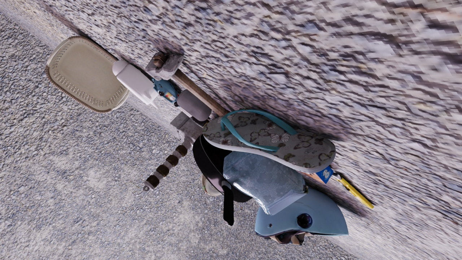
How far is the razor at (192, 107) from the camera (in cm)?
85.8
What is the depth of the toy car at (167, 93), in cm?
86.7
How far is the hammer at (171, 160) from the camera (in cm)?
105.1
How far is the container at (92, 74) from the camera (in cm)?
107.6
